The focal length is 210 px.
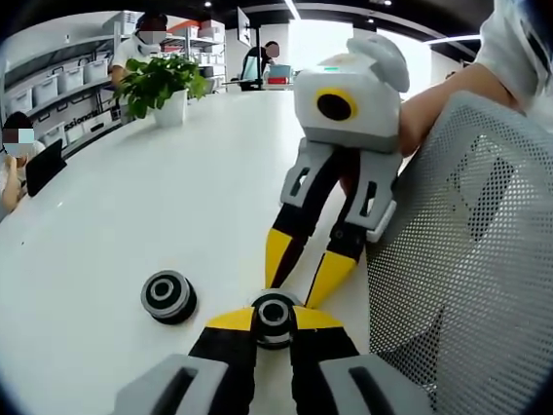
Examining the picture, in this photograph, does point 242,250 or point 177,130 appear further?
point 177,130

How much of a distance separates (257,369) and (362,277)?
0.376 ft

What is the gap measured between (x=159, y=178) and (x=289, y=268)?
28.0cm

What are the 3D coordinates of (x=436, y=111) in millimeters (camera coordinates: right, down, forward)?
(172, -106, 154)

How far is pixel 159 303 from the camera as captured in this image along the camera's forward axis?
120 mm

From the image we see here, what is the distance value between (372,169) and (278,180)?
0.563ft

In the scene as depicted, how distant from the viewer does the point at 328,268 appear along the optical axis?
130mm

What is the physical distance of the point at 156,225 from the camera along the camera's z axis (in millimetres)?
217

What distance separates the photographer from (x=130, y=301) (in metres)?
0.14

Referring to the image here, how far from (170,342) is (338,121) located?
19.3 centimetres

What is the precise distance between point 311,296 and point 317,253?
0.06 m

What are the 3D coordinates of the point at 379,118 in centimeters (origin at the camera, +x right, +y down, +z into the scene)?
(6.0, -5.3, 10.3)

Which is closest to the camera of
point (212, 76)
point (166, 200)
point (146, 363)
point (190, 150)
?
point (146, 363)

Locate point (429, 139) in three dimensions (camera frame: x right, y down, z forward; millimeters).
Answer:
(152, -69, 155)

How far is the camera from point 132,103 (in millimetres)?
534

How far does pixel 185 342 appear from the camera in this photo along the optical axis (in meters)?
0.12

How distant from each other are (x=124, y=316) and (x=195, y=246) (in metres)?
0.10

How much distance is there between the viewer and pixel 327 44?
3.85 meters

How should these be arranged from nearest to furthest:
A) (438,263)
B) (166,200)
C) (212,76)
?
(438,263)
(166,200)
(212,76)

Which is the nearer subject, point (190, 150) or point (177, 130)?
point (190, 150)

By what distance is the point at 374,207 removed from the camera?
0.13 meters

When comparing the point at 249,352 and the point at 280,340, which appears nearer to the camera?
the point at 249,352

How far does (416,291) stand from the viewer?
12.7 centimetres
